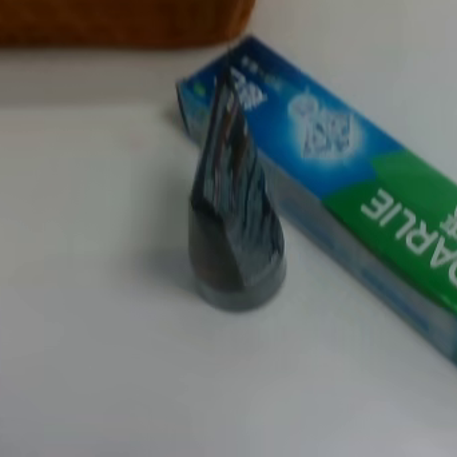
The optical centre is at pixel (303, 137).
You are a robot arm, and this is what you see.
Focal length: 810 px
1. Output the position of the dark tube minus the position of the fingertips, along camera axes x right, y up, z backward, in centimetres.
(-3.2, -0.1, -22.6)
